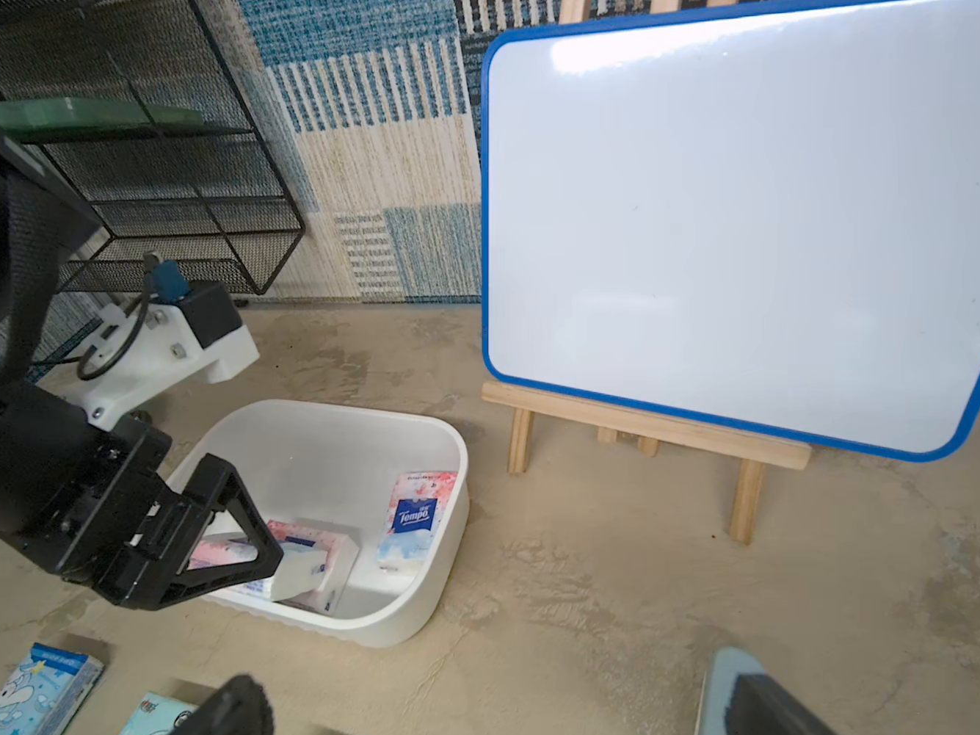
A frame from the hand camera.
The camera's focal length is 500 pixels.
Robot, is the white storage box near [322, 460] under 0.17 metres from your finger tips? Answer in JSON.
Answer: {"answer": false}
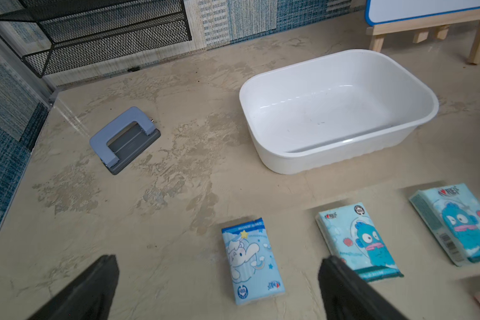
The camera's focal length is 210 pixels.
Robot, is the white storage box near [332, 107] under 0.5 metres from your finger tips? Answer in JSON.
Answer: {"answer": true}
